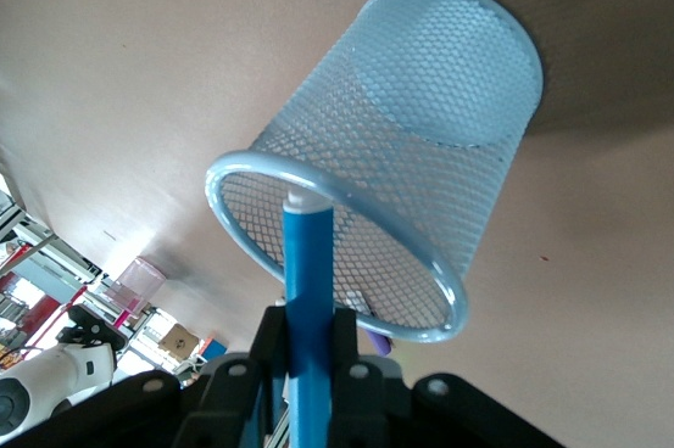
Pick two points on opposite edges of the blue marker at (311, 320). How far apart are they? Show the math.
Real size ≈ 1.4 cm
Edges: (287, 320), (332, 320)
Size in the image = 332 - 287 = 45 px
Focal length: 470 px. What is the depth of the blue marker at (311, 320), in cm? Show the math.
Depth = focal length * real size / size in the image = 470 * 1.4 / 45 = 14.6 cm
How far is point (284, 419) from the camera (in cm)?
34.3
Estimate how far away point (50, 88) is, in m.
0.47
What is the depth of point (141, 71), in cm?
33.4
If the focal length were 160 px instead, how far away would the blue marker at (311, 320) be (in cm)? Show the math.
Depth = focal length * real size / size in the image = 160 * 1.4 / 45 = 5.0 cm
